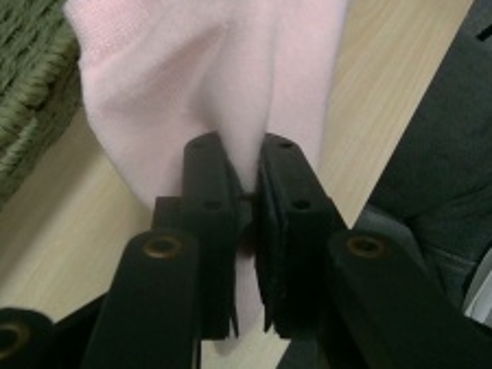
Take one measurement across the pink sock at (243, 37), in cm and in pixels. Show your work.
Physical size ~ 6.2 cm
Endpoints: (82, 62), (344, 22)
Apparent size = sqrt((344 - 82)**2 + (62 - 22)**2) = 265 px
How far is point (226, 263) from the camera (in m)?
0.079
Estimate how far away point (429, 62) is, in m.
0.330
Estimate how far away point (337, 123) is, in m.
0.304
